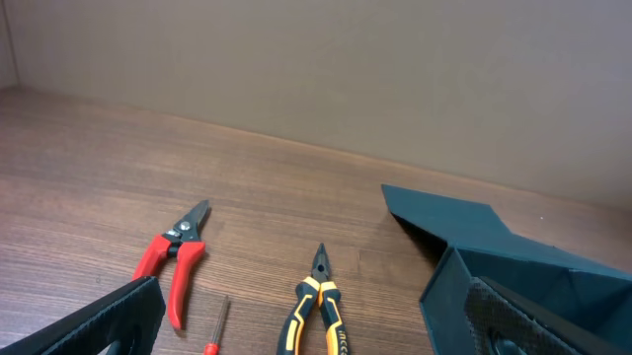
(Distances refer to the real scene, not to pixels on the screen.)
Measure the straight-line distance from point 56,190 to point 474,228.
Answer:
Approximately 53.5 cm
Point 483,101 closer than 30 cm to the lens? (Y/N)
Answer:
N
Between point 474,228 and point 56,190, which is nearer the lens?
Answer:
Point 56,190
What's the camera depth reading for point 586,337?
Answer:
Approximately 5.9 cm
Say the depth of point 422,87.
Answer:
Approximately 56.8 cm
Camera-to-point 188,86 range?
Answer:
Approximately 58.1 cm
